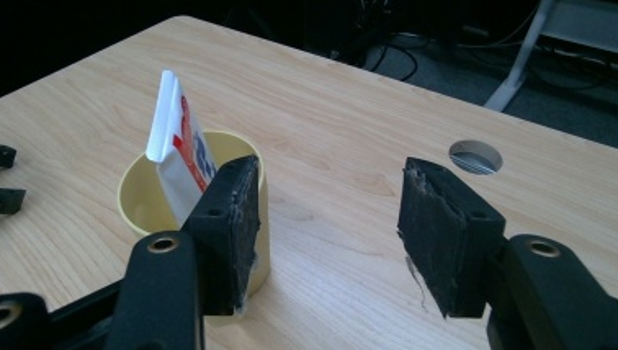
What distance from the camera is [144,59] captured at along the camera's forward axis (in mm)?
516

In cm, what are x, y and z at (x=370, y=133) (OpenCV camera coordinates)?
(6.5, -4.5, 38.1)

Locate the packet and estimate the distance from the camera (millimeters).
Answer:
(175,154), 147 millimeters

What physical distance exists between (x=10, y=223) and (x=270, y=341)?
0.874ft

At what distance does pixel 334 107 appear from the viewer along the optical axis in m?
0.416

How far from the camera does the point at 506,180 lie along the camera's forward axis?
1.079 ft

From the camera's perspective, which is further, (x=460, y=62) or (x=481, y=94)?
(x=460, y=62)

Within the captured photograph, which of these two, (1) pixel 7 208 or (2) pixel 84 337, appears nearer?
(2) pixel 84 337

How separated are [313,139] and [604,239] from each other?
26.3 centimetres

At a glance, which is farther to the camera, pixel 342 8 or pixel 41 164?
pixel 342 8

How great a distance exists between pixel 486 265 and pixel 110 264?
292 mm

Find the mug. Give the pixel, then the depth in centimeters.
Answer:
(147, 190), 23.0 centimeters

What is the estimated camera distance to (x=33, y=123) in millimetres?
420

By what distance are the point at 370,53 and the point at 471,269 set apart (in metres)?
1.815

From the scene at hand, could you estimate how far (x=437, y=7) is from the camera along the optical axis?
1505 millimetres

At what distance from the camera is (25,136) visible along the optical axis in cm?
40.3

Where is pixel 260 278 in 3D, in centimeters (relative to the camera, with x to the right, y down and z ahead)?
(-3.5, 7.6, 25.9)

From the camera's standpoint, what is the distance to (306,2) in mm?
1544

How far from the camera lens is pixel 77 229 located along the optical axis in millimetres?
309
